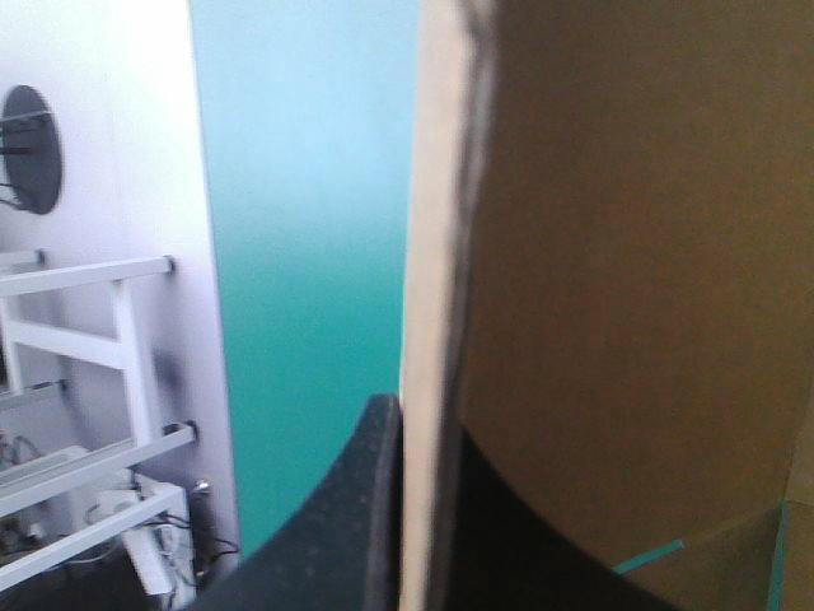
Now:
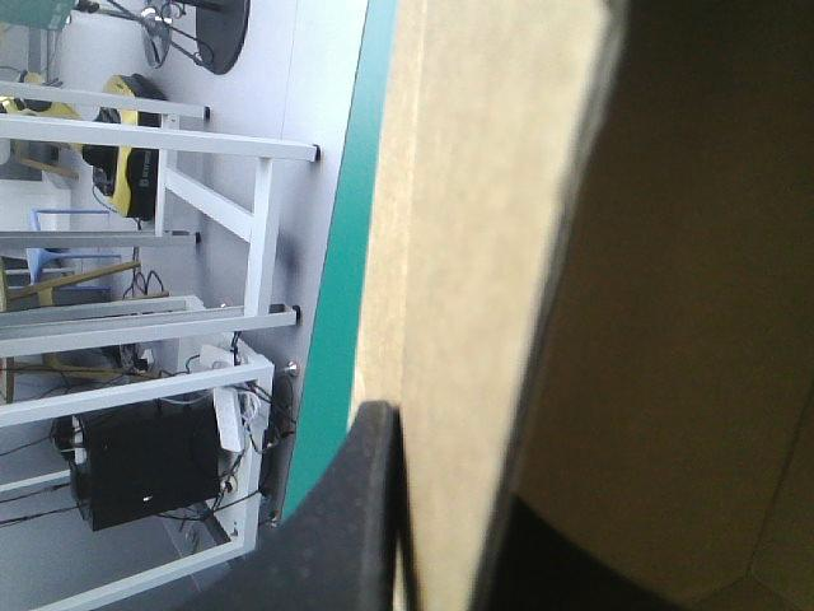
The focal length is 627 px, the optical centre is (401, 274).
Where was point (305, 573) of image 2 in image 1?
on the gripper
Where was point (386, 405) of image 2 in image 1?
on the gripper
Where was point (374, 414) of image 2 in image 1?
on the gripper
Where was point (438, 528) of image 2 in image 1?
on the gripper
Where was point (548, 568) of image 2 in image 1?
on the gripper
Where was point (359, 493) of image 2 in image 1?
on the gripper
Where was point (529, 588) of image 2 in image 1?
on the gripper
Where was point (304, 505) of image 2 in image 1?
on the gripper
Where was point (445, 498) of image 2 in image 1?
on the gripper
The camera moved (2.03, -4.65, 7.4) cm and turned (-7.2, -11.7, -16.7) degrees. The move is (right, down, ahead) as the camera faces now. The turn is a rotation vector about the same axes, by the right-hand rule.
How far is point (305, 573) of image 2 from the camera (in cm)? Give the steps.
Same point in image 1: it moves with the camera, so can't triangulate
Depth by eye ~ 6.5 cm
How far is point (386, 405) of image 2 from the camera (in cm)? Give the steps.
Same point in image 1: it moves with the camera, so can't triangulate
Depth by eye ~ 11.0 cm
